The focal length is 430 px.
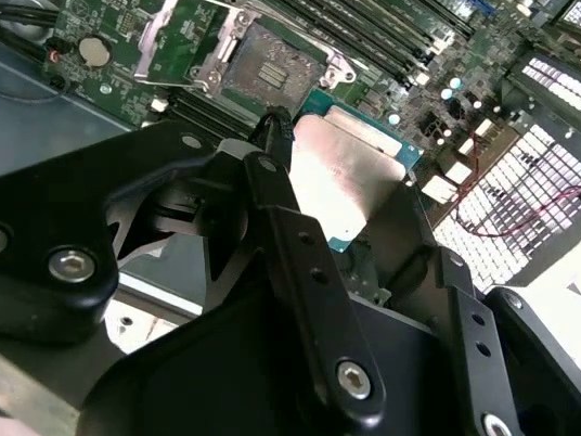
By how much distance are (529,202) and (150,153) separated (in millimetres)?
233

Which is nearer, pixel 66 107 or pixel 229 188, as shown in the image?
pixel 229 188

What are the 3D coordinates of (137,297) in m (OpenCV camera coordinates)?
(-0.078, 0.040, 0.223)

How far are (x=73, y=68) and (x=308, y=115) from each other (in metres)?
0.24

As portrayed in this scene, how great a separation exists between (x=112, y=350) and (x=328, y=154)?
99mm

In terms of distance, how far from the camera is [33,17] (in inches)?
11.78

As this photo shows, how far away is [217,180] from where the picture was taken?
10.8 centimetres

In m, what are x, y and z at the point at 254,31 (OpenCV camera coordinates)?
(-0.025, -0.126, 0.285)

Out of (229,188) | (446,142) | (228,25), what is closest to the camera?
(229,188)

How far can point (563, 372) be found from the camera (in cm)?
9.3

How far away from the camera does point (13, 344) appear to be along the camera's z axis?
2.54 inches

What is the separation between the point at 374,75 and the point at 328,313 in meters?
0.26

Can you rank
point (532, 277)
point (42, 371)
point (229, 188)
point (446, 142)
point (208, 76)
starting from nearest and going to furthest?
1. point (42, 371)
2. point (229, 188)
3. point (532, 277)
4. point (208, 76)
5. point (446, 142)

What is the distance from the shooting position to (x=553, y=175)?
24.4 centimetres

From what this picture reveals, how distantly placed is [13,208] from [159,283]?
159mm

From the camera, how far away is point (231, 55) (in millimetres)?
295

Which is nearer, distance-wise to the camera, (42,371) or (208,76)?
(42,371)

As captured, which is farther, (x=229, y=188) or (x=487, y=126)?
(x=487, y=126)

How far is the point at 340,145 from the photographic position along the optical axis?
14.7 centimetres

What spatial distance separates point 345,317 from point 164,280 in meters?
0.17

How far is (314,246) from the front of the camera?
9.0 cm

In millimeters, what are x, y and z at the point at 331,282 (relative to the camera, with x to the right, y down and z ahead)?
(8, 12, 83)

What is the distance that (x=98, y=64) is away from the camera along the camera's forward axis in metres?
0.30
